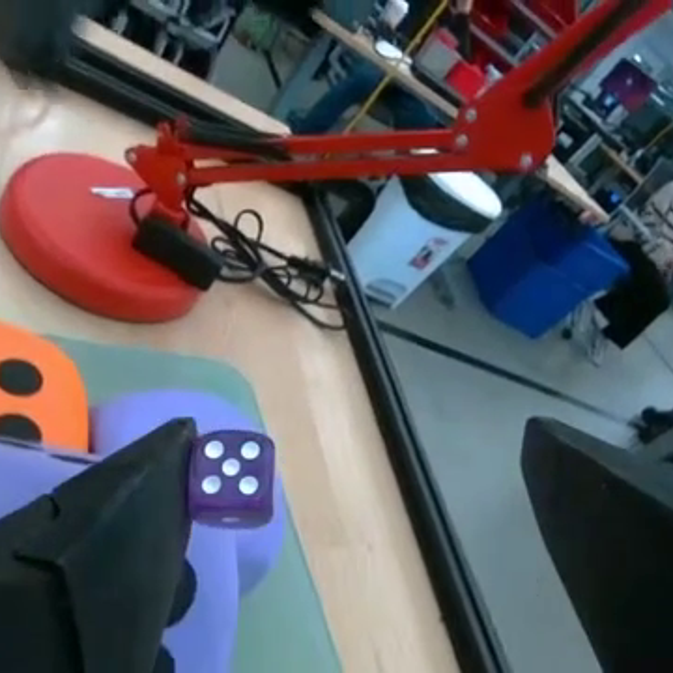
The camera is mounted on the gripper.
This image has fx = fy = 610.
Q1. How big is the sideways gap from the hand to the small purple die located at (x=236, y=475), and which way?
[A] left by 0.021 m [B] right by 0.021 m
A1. [A]

